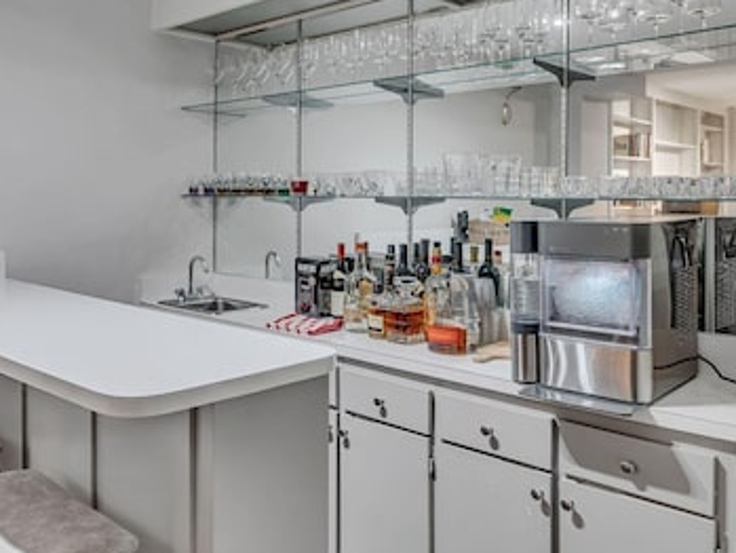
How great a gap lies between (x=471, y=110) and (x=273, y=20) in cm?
113

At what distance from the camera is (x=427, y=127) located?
2798 mm

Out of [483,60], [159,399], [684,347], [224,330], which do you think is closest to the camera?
[159,399]

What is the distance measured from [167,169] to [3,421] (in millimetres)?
1780

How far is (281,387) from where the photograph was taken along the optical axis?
1417mm

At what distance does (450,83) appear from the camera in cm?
271

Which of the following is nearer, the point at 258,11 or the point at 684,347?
the point at 684,347

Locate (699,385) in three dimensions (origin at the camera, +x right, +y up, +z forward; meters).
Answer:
(0.84, -0.27, 2.03)

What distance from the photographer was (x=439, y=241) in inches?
110

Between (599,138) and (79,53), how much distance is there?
2158 mm

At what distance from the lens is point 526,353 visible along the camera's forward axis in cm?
195

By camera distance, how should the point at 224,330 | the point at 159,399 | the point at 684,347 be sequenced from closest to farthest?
the point at 159,399
the point at 224,330
the point at 684,347

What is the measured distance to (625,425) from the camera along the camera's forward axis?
1841mm

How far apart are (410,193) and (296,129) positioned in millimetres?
777

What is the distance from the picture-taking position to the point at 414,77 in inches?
107

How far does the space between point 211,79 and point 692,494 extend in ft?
9.15

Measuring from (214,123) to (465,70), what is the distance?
1501mm

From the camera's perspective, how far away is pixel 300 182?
3104mm

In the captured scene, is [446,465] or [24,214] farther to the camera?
[24,214]

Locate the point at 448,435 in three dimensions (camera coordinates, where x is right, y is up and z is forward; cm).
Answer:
(21, -44, 210)

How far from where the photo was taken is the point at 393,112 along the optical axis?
291 centimetres

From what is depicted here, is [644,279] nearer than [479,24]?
Yes

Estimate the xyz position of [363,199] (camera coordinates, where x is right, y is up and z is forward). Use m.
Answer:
(-0.02, 0.32, 2.98)
